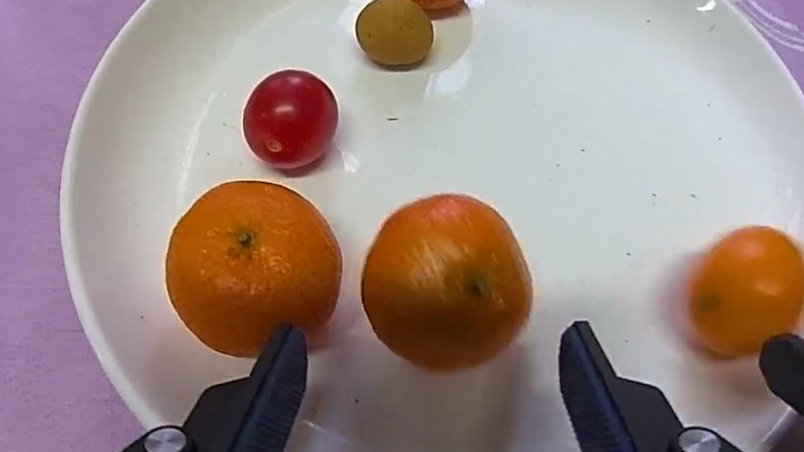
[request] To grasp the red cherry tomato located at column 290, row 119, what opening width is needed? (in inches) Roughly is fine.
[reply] 1 in or so.
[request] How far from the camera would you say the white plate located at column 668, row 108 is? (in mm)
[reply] Its depth is about 203 mm.
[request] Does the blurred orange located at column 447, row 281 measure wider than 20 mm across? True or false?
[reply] true
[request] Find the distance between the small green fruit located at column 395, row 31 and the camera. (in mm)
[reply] I'd estimate 190 mm.
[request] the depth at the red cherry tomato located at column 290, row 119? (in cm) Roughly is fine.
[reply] 16 cm from the camera.
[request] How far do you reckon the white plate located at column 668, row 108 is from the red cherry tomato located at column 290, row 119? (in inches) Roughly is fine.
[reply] 6 in
